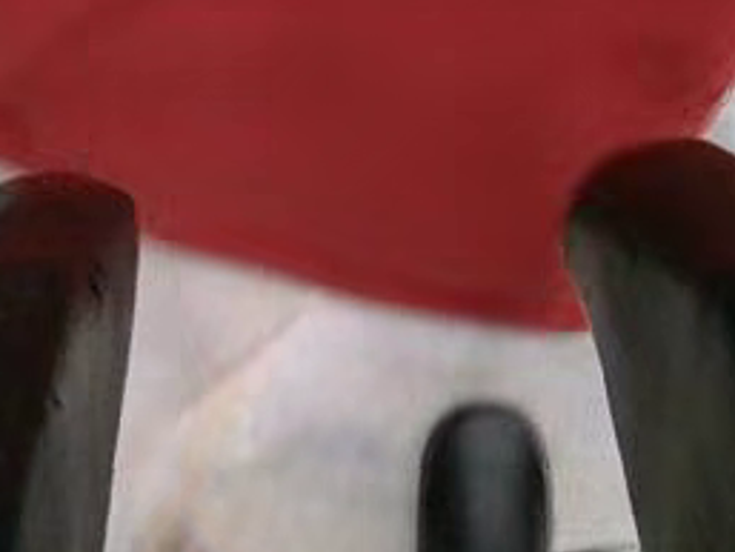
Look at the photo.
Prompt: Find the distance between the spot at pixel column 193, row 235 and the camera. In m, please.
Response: Roughly 0.588m from the viewpoint.

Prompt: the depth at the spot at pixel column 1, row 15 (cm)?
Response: Roughly 42.3cm from the viewpoint.

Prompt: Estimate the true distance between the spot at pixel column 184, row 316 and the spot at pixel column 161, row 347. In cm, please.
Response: approx 2.1cm

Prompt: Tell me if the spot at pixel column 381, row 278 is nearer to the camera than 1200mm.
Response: yes

